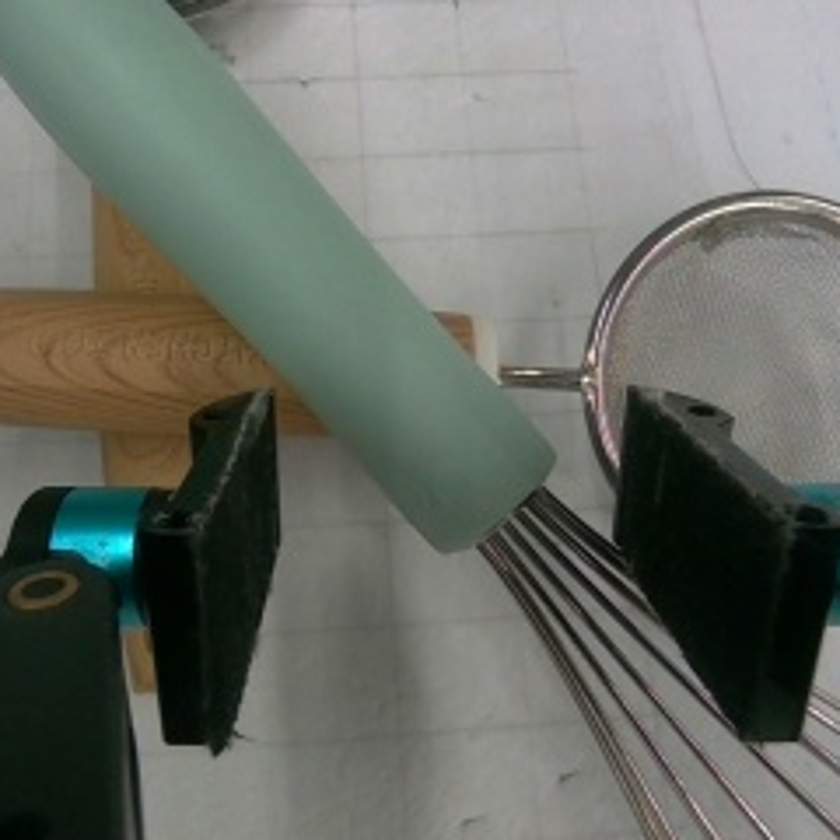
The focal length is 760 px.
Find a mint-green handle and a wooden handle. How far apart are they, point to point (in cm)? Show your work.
Mint-green handle: pixel (138, 99), depth ≈ 9.9 cm
Wooden handle: pixel (68, 358), depth ≈ 11.6 cm
Difference in the image plane ≈ 3.6 cm
Depth difference = 11.6 - 9.9 = 1.7 cm
Distance = sqrt(difference in the image plane^2 + depth difference^2) = sqrt(3.6^2 + 1.7^2) = 4.0 cm
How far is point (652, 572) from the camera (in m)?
0.094
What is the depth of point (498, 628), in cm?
14.3
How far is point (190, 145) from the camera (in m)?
0.099
